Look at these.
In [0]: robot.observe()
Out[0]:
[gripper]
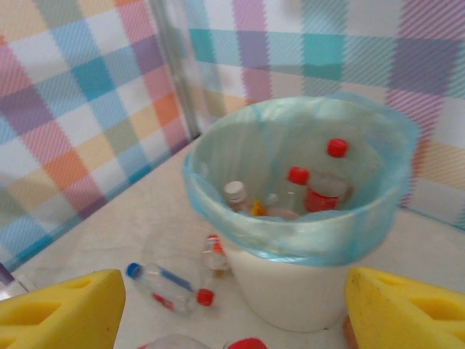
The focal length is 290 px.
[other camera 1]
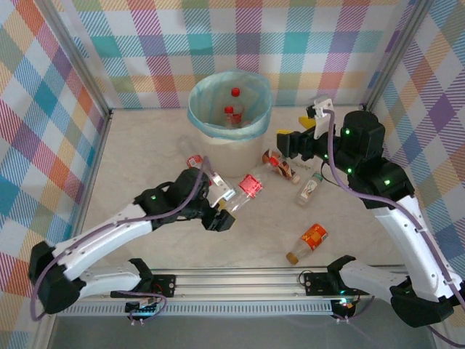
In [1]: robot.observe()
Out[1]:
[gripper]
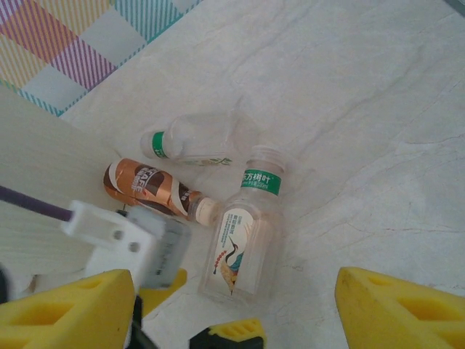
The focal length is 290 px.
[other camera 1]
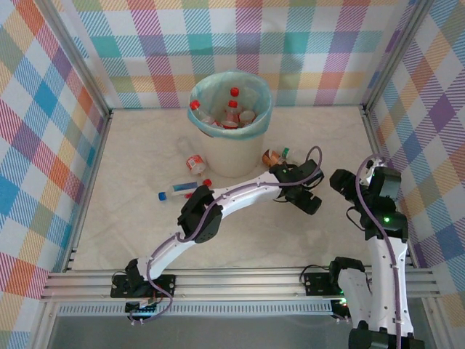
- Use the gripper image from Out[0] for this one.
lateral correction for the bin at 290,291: right
